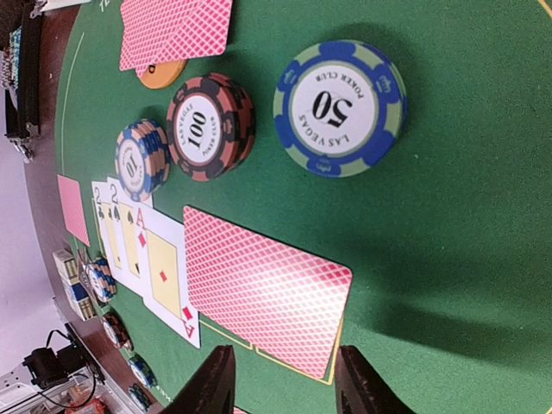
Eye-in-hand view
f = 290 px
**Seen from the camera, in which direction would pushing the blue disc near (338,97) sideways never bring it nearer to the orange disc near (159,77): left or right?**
Right

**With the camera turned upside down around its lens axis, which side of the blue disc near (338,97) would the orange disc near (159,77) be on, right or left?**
Right

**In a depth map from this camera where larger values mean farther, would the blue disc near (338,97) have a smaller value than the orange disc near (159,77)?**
Yes

